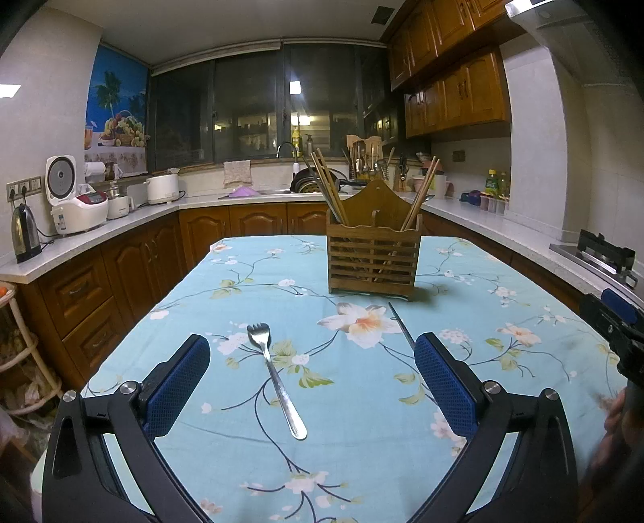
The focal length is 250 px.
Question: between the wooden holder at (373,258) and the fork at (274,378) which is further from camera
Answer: wooden holder

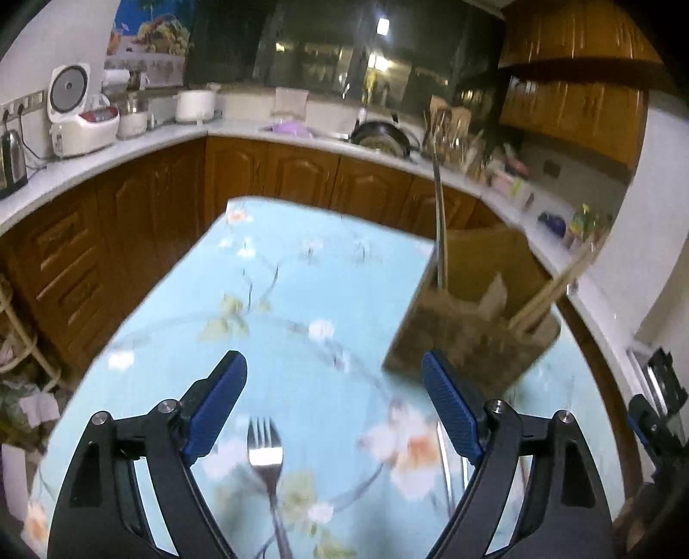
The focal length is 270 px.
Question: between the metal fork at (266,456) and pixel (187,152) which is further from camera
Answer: pixel (187,152)

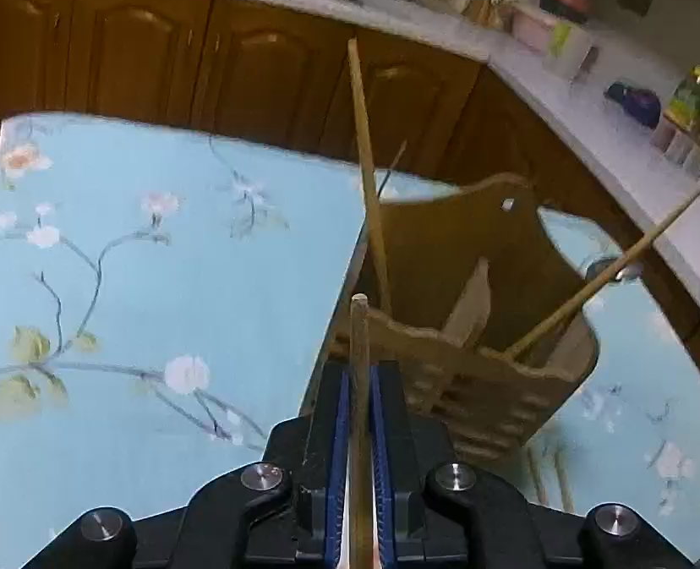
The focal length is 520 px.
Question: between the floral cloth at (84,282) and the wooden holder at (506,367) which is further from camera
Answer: floral cloth

